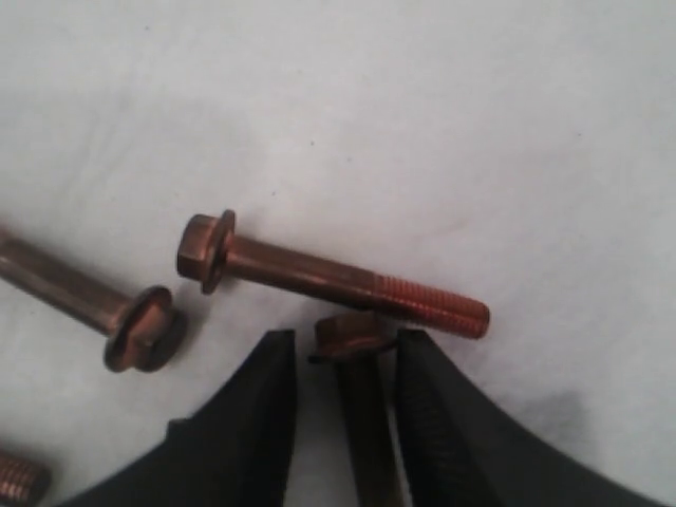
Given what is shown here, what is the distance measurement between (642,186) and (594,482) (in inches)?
3.70

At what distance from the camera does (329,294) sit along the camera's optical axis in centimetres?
10.8

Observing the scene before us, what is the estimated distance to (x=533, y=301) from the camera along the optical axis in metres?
0.124

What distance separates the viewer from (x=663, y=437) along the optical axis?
4.65 inches

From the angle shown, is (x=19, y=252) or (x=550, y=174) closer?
(x=19, y=252)

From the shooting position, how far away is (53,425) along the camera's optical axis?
0.356 feet

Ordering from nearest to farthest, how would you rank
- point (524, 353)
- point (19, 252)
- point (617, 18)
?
point (19, 252) < point (524, 353) < point (617, 18)

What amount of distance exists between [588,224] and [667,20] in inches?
2.62

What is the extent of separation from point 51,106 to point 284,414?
0.090 meters

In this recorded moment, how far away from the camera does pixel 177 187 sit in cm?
12.3

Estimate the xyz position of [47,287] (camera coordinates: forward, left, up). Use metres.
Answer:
(0.097, 0.054, -0.011)

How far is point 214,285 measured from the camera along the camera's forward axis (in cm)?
10.5

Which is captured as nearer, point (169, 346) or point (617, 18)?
point (169, 346)

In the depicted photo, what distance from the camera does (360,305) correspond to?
0.358 feet

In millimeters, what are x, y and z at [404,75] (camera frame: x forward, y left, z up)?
(135, -17, 40)

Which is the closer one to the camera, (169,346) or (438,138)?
(169,346)

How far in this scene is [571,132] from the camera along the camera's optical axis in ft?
0.444

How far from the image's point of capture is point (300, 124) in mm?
130

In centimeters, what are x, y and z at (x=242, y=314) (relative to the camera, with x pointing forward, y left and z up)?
(11.8, 2.2, -1.9)

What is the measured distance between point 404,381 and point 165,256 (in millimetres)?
60

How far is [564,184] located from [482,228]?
0.98 inches

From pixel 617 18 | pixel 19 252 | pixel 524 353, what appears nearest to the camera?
pixel 19 252

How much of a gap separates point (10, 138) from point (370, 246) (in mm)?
87
